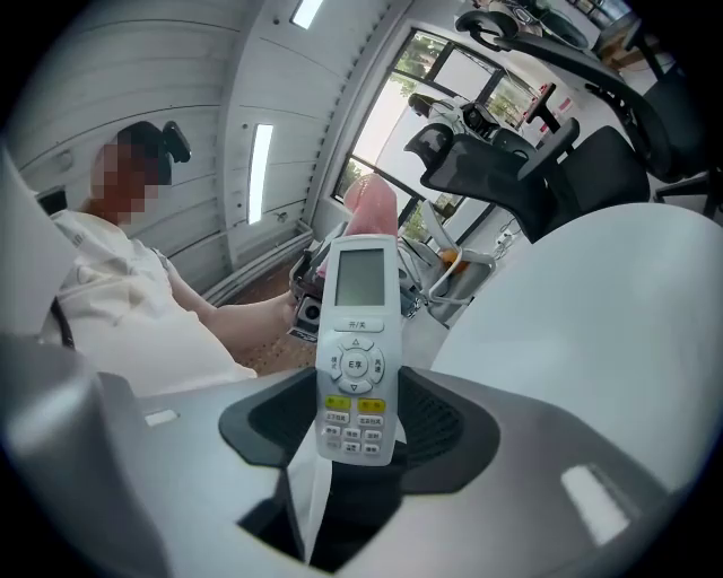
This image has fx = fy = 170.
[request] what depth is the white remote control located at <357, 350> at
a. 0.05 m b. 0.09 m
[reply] b
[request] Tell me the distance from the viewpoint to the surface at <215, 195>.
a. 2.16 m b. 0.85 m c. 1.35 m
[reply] c
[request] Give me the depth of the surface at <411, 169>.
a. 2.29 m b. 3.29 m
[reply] a
